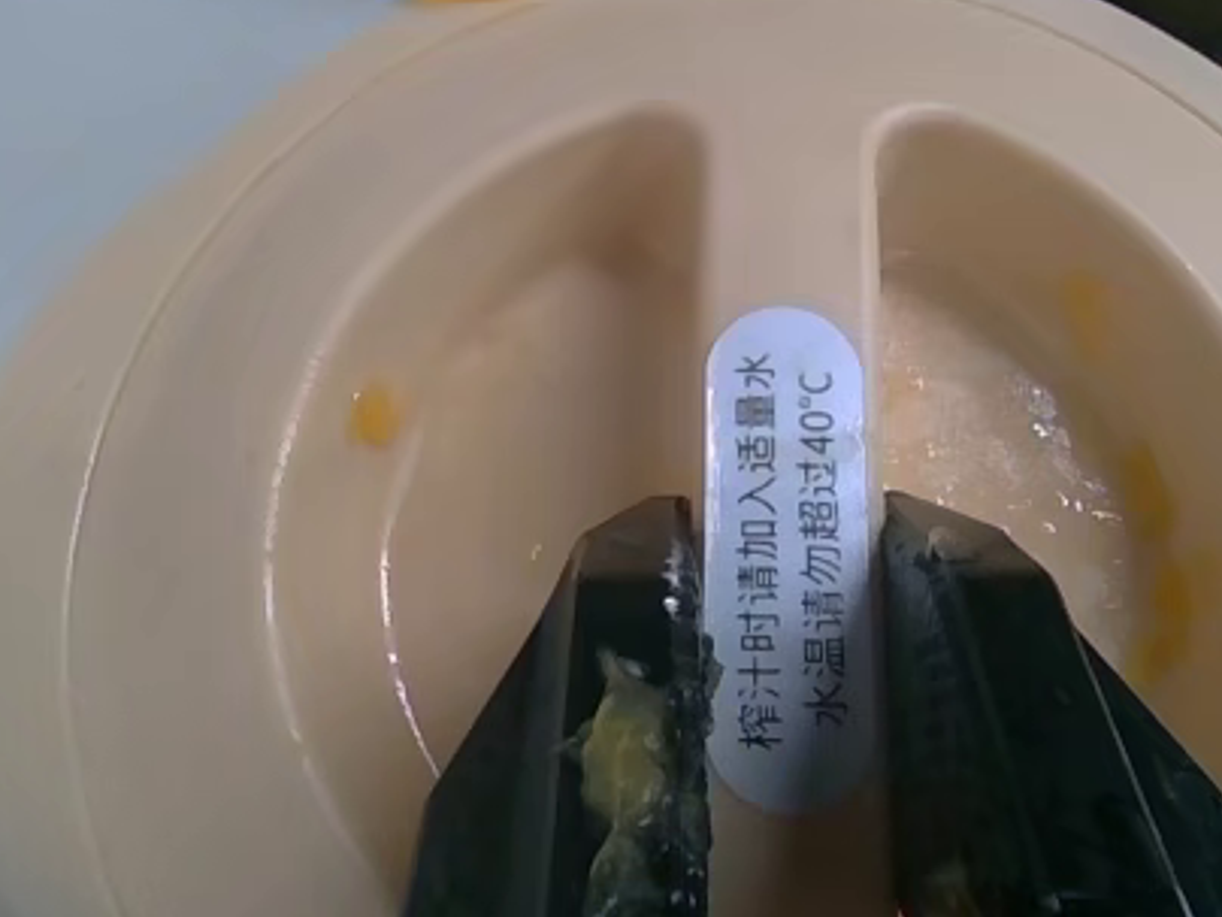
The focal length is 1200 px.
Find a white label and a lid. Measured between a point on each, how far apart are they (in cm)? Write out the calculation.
White label: pixel (790, 618), depth ≈ 9.0 cm
Lid: pixel (291, 461), depth ≈ 10.5 cm
Gap in the image plane ≈ 4.4 cm
Depth gap = 10.5 - 9.0 = 1.5 cm
Straight-line distance = √(gap in the image plane² + depth gap²) = √(4.4² + 1.5²) = 4.6 cm
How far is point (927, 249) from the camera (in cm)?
12.6
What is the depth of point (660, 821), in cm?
6.4
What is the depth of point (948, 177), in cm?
12.2
